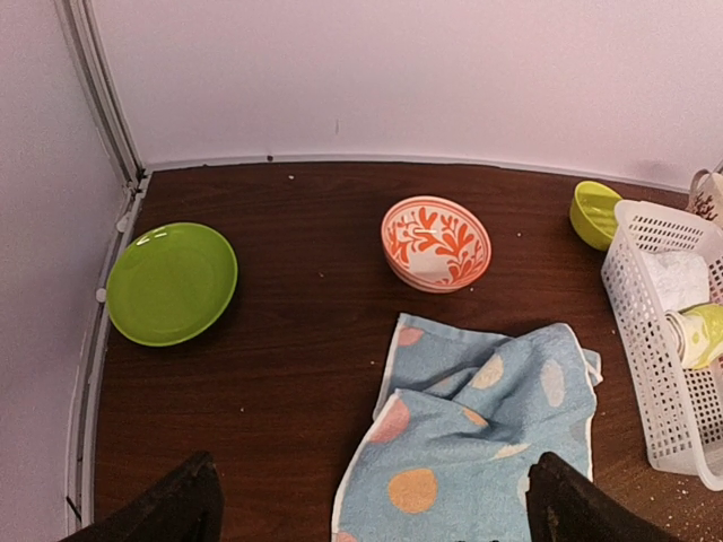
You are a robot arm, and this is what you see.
> When you look at this picture and think about how far things are from the camera, which would you say is nearer, point [389, 309] or point [540, 236]?
Point [389, 309].
> camera-to-point [258, 54] minus camera-to-point [145, 344]? Use inches. Roughly is fine. Say it as you would aloud.
Two inches.
> How much further away from here is point [241, 160] than point [92, 478]? Use inches. Roughly is fine. Say it as you would aloud.
Ten inches.
> How much distance lies between point [92, 478] and point [241, 160], point to point? Use inches. Roughly is fine. Say it as you would aloud.
Seventeen inches.
> What depth would a depth sensor at the camera report for point [444, 506]? Use inches. Roughly is fine. Say it as you would aloud.
Eleven inches.
> how far away is point [389, 309] from point [444, 506]
Use inches. Roughly is fine. Say it as you would aloud.
Eight inches.
> How much distance lies between point [540, 236] and point [145, 344], point to point? Use inches. Roughly is fine. Say it as you would aloud.
Twenty inches.
